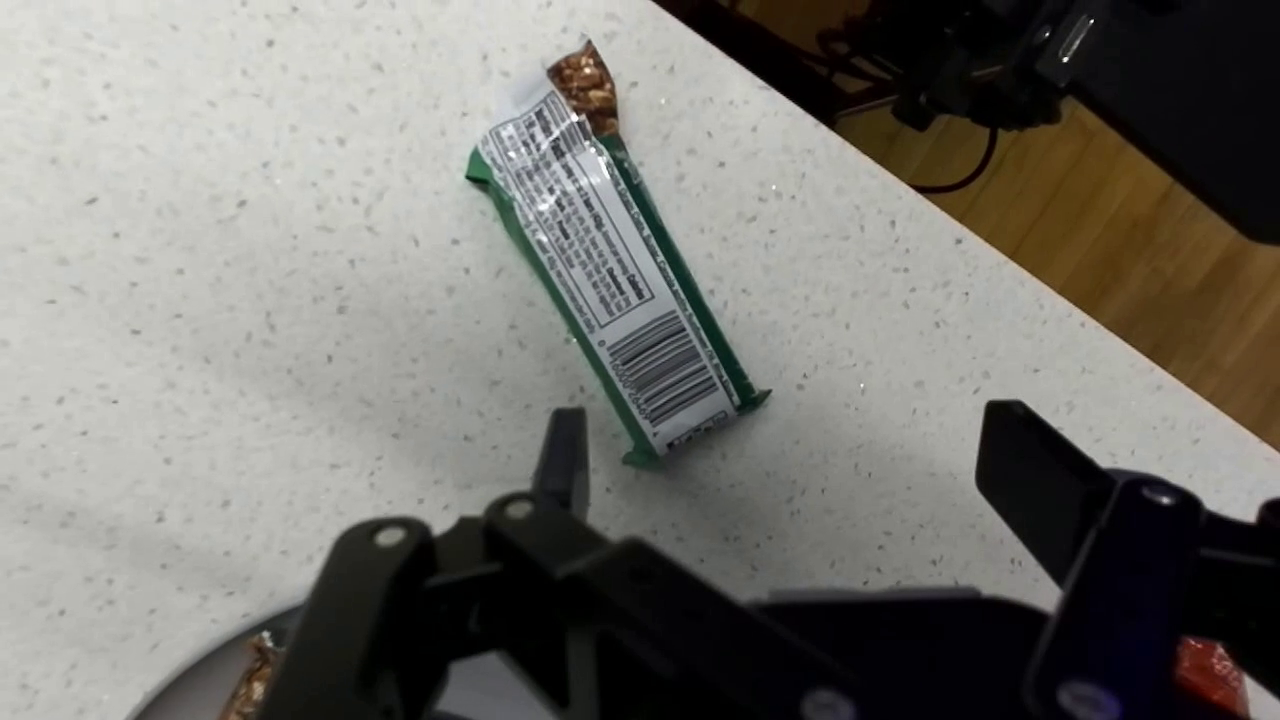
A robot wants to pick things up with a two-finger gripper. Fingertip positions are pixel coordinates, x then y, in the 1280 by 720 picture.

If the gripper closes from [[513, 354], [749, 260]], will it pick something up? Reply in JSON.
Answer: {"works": true}

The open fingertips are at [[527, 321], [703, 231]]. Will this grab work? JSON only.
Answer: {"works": true}

